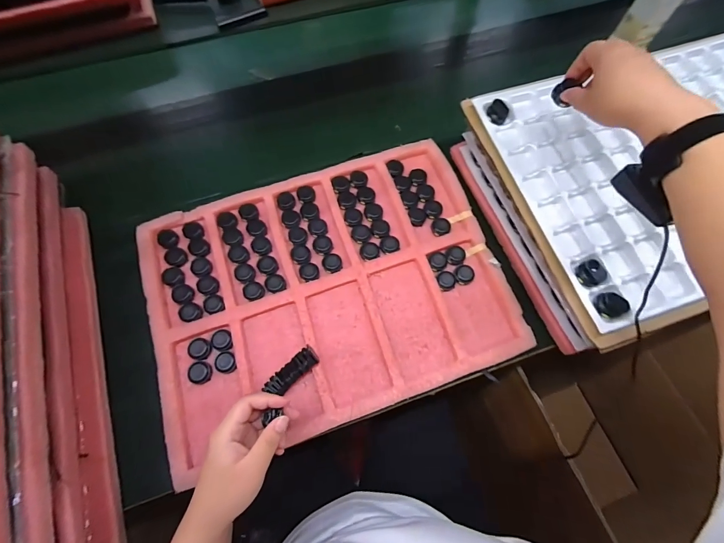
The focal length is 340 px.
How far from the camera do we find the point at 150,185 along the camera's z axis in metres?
1.171

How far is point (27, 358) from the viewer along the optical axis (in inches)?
13.97

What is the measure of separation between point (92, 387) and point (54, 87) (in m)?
0.899

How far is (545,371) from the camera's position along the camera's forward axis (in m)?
1.125

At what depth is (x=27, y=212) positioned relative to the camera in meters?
0.415

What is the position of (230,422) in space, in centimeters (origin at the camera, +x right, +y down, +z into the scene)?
(-12.8, 14.6, 33.4)

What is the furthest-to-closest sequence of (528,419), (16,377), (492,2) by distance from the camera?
(492,2) > (528,419) > (16,377)

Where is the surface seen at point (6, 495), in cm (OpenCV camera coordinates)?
(-31.0, 19.5, 29.9)

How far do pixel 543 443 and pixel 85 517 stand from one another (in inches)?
24.66

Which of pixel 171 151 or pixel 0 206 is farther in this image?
pixel 171 151

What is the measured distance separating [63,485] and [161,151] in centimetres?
113.8

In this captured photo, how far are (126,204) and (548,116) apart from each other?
1175mm

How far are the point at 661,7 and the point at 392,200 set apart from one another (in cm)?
45.4

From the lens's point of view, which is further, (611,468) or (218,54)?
(218,54)

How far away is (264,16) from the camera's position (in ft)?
2.454

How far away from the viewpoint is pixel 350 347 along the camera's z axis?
0.490m

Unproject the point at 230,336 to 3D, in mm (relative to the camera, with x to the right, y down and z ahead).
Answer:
(-184, 91, 479)

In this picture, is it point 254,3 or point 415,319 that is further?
point 254,3

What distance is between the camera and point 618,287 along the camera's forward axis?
1.336 ft

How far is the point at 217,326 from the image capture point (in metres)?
0.484

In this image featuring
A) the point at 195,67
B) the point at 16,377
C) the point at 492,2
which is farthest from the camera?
the point at 195,67

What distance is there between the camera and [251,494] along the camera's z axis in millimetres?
325

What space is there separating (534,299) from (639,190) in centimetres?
20.9
